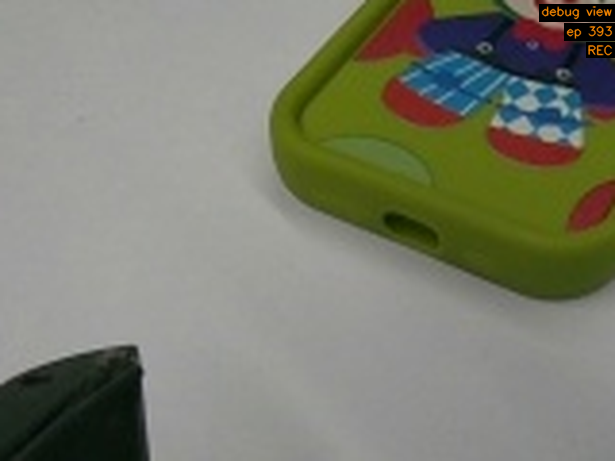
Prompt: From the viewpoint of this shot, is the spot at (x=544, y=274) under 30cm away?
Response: yes

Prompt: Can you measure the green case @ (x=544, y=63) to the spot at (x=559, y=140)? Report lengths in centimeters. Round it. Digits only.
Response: 2

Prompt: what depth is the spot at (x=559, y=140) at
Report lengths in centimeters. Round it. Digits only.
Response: 16

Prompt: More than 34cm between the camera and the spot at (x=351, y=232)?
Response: no

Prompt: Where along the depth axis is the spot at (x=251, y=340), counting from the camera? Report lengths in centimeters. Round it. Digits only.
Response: 15

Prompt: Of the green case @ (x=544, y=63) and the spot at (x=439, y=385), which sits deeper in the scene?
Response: green case @ (x=544, y=63)

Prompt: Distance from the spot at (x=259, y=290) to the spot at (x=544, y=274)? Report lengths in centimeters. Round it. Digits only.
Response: 5

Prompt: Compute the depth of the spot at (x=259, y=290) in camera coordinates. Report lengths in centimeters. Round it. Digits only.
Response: 16

